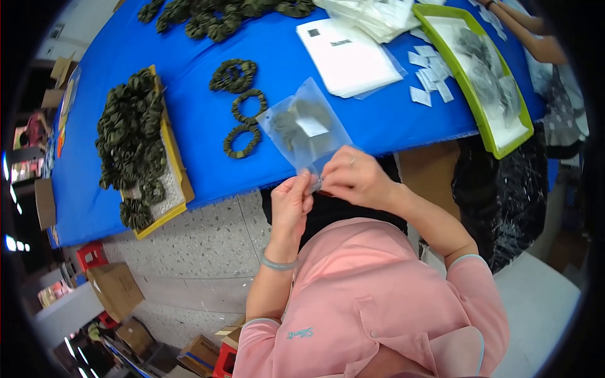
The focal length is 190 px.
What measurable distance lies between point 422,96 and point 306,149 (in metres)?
0.268

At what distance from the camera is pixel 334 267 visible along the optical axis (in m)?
0.314

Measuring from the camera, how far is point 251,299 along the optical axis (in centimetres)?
31.6

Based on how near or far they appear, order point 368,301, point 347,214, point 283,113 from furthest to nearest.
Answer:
point 347,214 → point 283,113 → point 368,301

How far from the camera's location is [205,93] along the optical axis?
34.6 cm

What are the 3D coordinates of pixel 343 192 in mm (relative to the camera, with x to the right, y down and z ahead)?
(62, 2, 280)

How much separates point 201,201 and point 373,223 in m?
0.368

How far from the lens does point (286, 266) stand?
31.6cm

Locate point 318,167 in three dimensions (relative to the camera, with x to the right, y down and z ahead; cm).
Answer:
(2.8, -4.0, 31.5)

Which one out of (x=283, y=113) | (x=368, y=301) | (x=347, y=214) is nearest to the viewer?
(x=368, y=301)

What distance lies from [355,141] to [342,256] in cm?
20.4

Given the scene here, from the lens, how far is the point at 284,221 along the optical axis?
0.294m

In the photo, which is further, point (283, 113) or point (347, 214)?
point (347, 214)

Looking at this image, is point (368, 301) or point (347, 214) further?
point (347, 214)

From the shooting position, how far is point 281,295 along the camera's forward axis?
0.317m

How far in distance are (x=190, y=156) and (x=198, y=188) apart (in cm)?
7.2

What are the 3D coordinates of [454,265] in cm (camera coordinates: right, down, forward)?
(25.9, 12.4, 23.3)

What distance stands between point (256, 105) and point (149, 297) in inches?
103.39

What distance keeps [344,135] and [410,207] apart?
0.156 metres

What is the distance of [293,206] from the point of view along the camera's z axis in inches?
11.63

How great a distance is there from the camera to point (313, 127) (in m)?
0.289

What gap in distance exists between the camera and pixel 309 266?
1.153 feet
